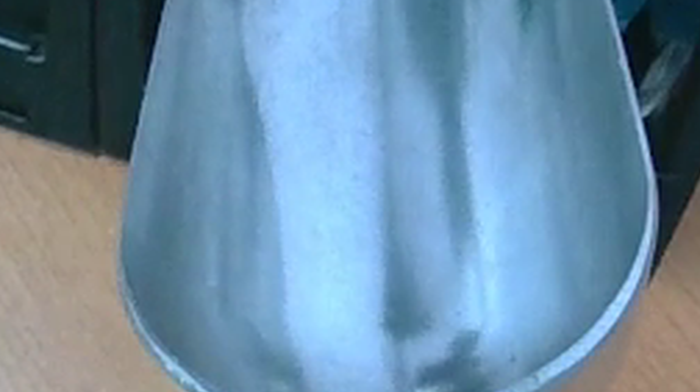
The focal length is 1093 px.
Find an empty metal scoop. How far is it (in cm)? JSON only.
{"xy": [390, 162], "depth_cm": 12.2}
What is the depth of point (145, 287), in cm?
11.4
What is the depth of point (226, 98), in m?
0.13
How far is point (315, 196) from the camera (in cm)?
12.1
